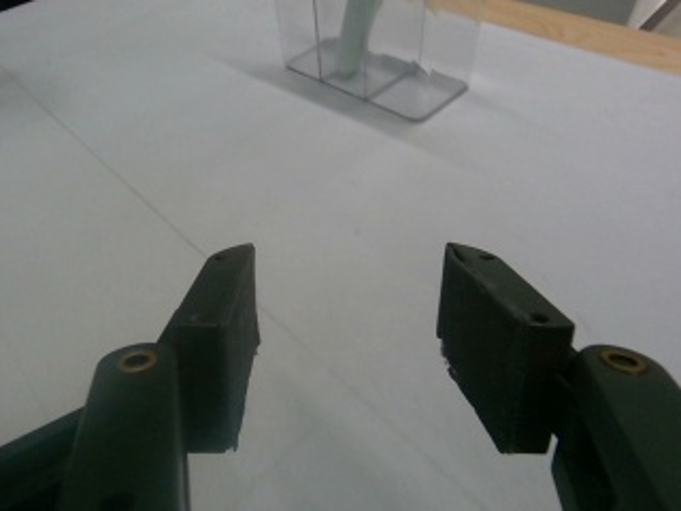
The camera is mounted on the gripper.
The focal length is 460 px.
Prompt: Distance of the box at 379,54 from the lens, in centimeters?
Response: About 29.2 cm.

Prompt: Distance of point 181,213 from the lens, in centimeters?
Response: About 25.1 cm.

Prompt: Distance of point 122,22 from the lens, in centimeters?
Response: About 43.3 cm.

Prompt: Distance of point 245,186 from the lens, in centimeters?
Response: About 26.5 cm.

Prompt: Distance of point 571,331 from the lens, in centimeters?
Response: About 7.4 cm.

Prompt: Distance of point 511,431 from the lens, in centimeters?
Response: About 7.9 cm.

